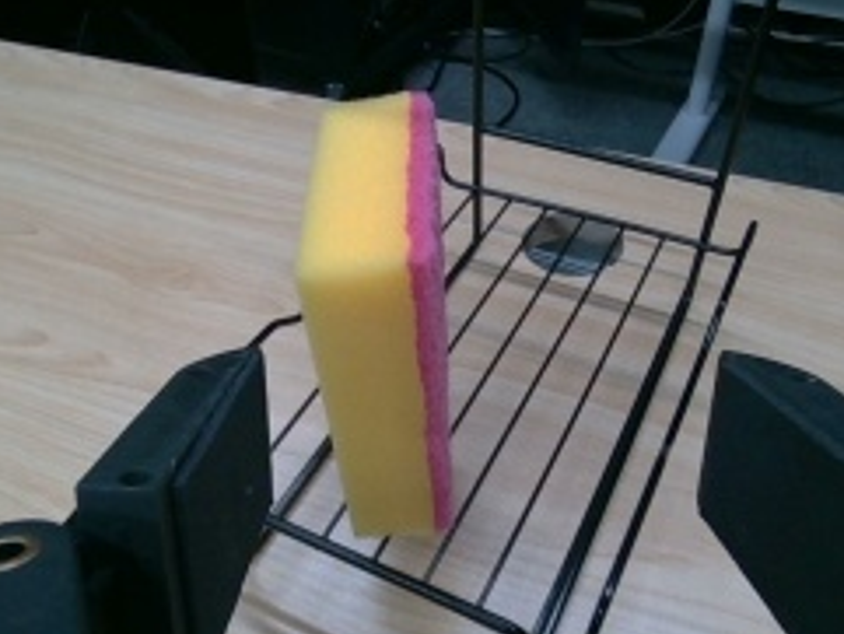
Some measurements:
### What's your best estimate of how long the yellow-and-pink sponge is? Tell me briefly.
Approximately 12.2 cm.

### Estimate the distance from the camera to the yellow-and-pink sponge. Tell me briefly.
It's 16.3 cm away.

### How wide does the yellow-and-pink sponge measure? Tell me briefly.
3.0 cm or so.

